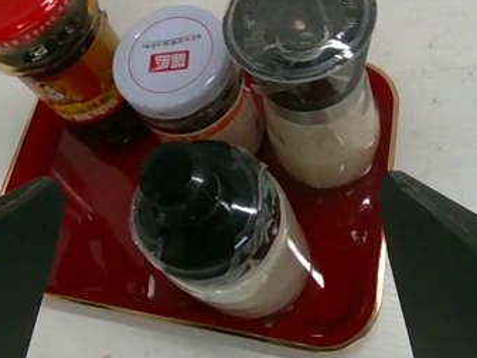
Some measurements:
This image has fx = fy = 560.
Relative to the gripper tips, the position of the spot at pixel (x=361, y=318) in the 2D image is lower.
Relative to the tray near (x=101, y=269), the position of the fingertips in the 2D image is higher.
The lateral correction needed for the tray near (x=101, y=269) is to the left.
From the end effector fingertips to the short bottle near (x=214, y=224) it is 0.063m.
